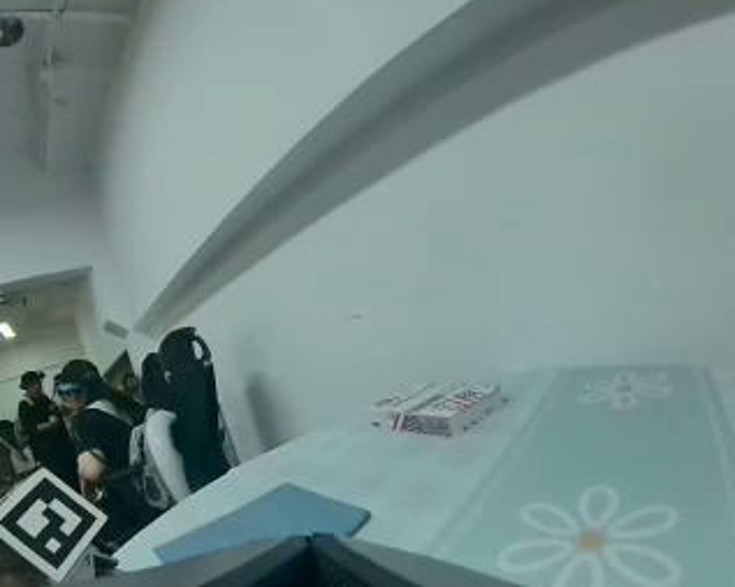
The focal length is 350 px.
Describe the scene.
A pale table stands beside a plain white wall, with a flower-patterned runner, a flat blue item and a small stack of printed boxes or packs on it. At the left, several people in dark clothes stand in the background near a black-and-white square marker.
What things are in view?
Table, floral runner, flat blue item, printed packs, people, square marker, white wall.
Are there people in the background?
Yes, several people are standing at the left.
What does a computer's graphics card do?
It processes and produces the images shown on the screen.
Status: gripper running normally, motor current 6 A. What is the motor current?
6 A
What's the distance from my viewpoint to the point at (263, 525)? No need to be exact. Don't use digits.
one foot
What is the distance between the camera and pixel (207, 309)? No need to be exact. Don't use digits.
six feet
